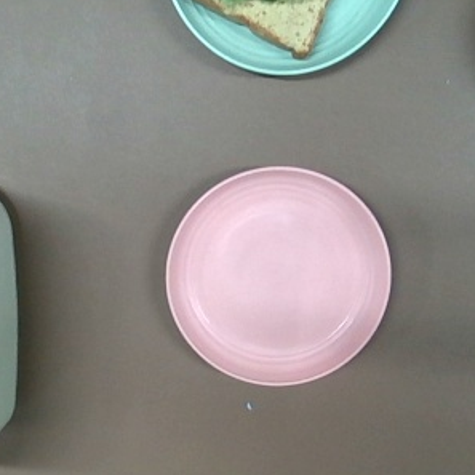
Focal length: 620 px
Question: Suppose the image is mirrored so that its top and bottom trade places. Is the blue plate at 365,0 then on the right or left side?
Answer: right

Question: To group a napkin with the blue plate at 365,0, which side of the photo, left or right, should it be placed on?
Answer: right

